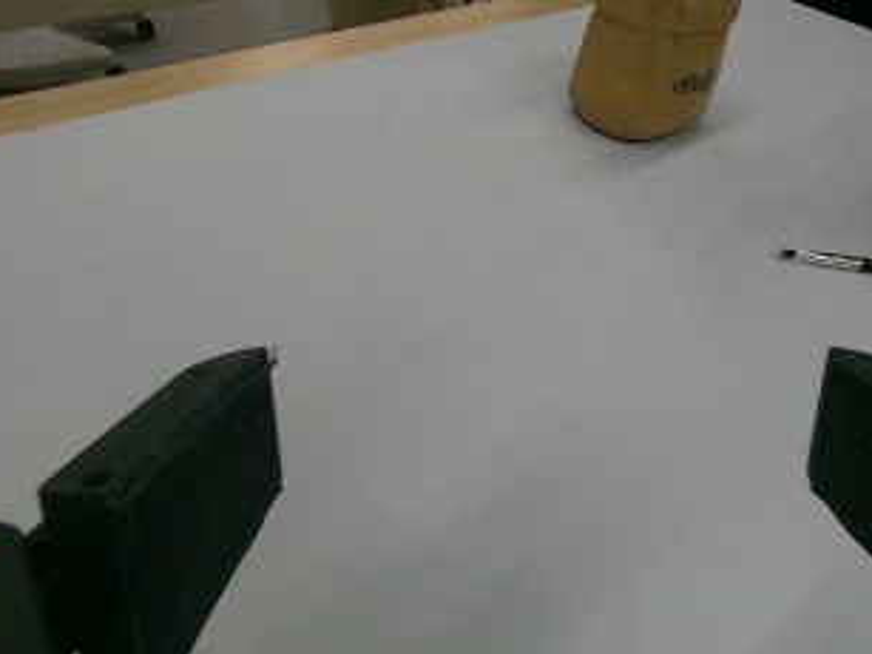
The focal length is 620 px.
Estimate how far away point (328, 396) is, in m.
0.211
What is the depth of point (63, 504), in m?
0.059
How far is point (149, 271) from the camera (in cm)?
24.9
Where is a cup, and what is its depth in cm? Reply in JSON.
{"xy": [654, 78], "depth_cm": 32.1}
